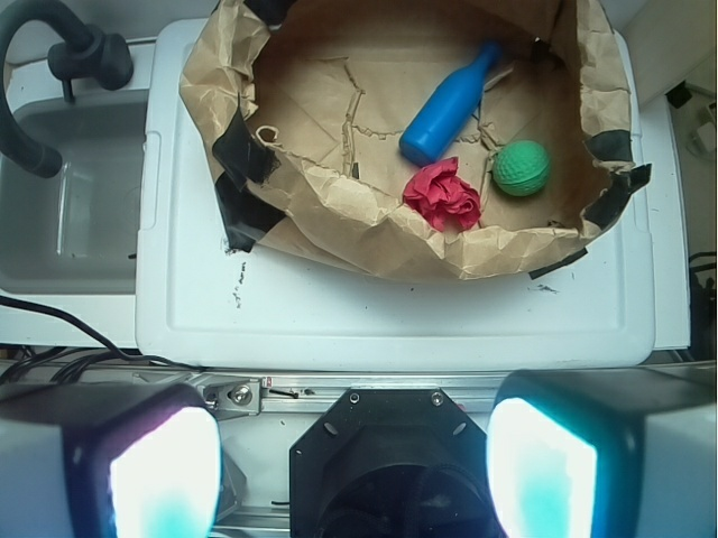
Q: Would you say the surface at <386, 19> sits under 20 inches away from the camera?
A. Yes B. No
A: A
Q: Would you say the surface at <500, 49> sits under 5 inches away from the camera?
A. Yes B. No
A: B
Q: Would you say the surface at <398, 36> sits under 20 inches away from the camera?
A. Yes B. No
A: A
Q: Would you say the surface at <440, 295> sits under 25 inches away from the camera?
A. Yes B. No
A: A
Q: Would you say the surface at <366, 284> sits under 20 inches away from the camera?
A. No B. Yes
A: B
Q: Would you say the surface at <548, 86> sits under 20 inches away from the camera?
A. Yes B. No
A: A
